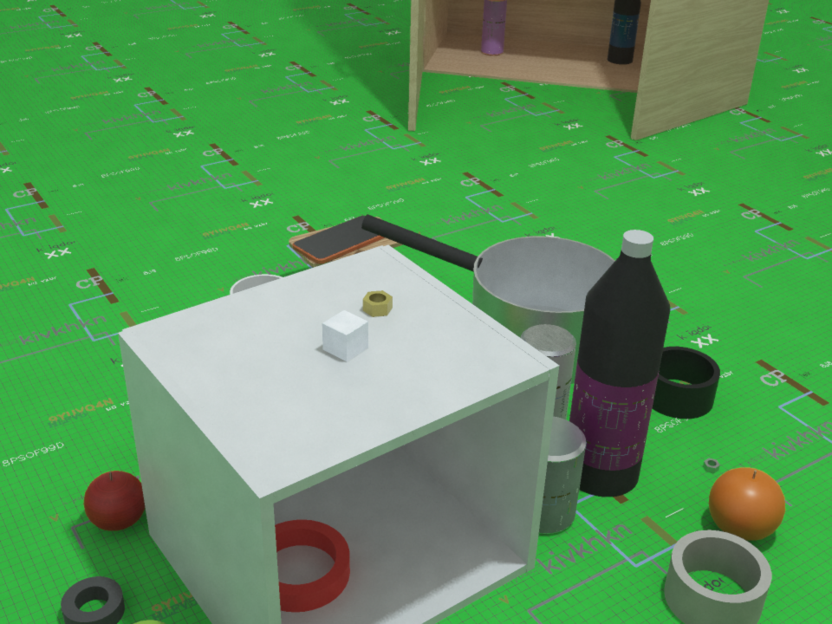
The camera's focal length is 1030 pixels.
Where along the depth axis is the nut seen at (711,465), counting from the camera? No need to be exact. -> 120 centimetres
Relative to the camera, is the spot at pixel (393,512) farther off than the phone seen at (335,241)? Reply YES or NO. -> NO
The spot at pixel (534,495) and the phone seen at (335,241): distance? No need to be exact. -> 60 centimetres
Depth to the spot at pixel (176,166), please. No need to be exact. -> 188 centimetres
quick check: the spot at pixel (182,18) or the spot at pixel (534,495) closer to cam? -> the spot at pixel (534,495)
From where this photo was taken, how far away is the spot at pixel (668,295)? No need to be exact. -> 154 centimetres
